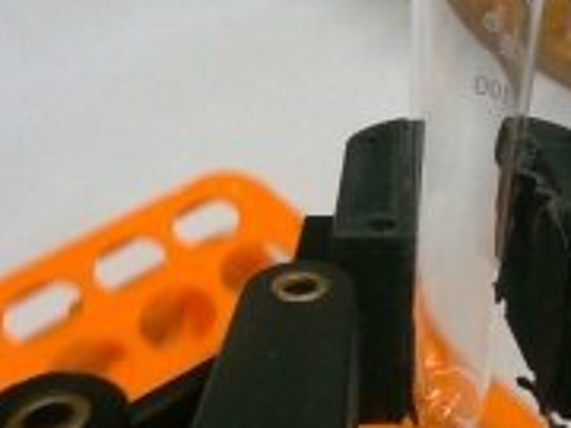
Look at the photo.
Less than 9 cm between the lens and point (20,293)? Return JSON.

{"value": false}

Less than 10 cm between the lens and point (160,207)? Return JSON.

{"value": false}

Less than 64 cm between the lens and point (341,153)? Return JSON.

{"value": true}

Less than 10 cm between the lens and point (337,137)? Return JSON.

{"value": false}

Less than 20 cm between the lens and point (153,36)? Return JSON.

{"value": false}

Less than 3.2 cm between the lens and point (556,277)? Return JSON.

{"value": false}

